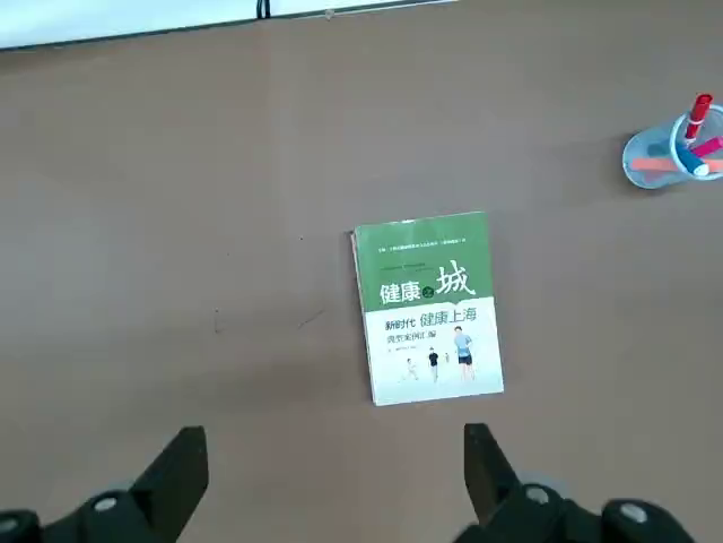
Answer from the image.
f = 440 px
Estimate how far from the lens the green-and-white book seen at (427, 307) is. [cm] No need to be exact. Tell me briefly. -> Roughly 58 cm from the viewpoint.
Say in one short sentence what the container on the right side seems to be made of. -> It seems to be made of translucent bluish plastic.
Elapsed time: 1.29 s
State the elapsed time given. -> 1.29 seconds
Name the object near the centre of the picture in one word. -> Book
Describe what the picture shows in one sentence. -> A green and white book with Chinese text lies on a brownish surface, with a light blue cup of markers to the right and black gripper parts along the bottom edge.
I want to know how far the spot at pixel (59, 428) is from the camera. [cm] No need to be exact. Tell me briefly. -> That's 61 cm.
What's the camera's distance to the spot at pixel (109, 433)? [cm] No need to be exact. Tell me briefly. -> I'd estimate 61 cm.
